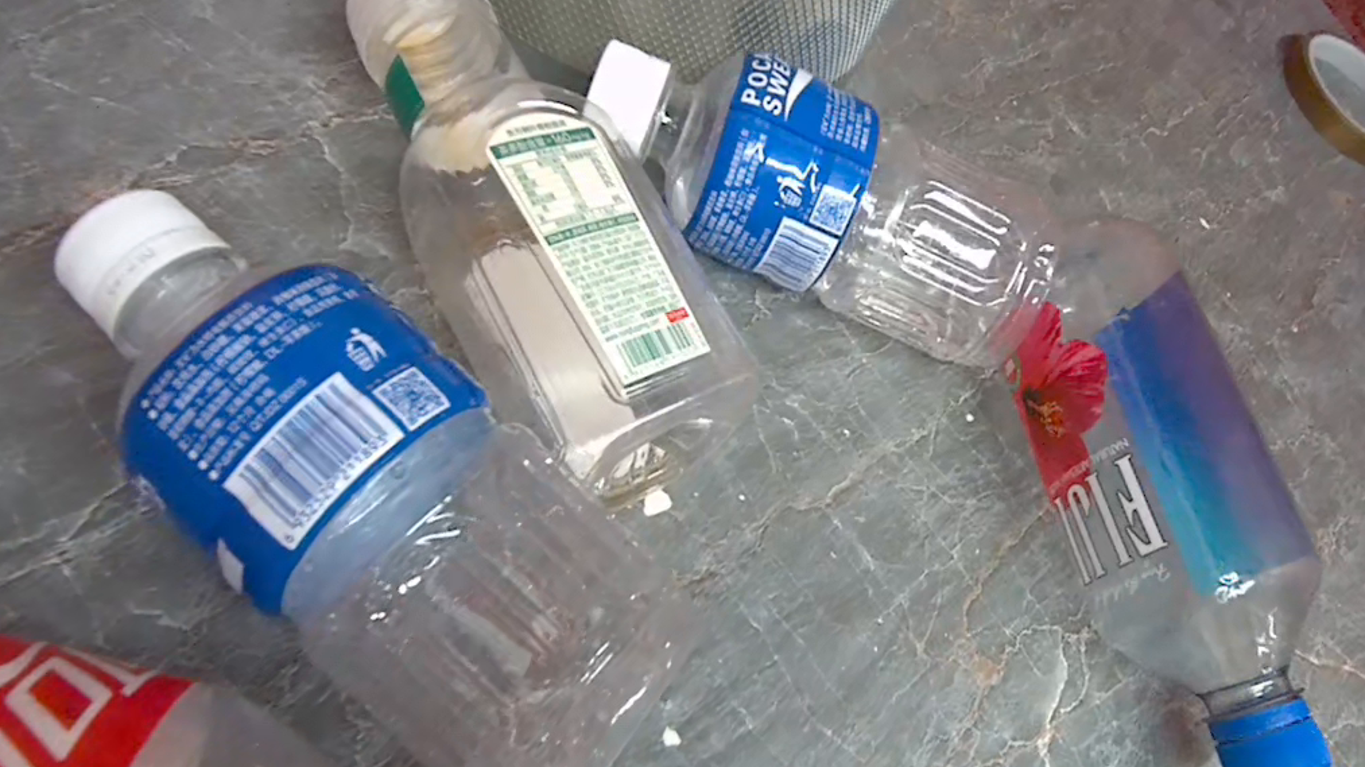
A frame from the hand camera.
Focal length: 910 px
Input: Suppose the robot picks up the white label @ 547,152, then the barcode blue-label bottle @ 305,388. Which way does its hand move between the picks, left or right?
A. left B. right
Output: A
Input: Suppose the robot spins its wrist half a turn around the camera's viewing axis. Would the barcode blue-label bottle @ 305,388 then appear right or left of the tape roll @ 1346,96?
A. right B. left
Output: A
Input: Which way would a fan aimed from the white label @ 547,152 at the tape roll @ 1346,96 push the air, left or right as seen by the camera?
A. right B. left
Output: A
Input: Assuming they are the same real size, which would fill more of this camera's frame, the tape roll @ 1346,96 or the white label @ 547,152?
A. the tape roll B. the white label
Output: B
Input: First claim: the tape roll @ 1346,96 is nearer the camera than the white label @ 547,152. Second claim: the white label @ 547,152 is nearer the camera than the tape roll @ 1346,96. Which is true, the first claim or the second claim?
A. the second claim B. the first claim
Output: A
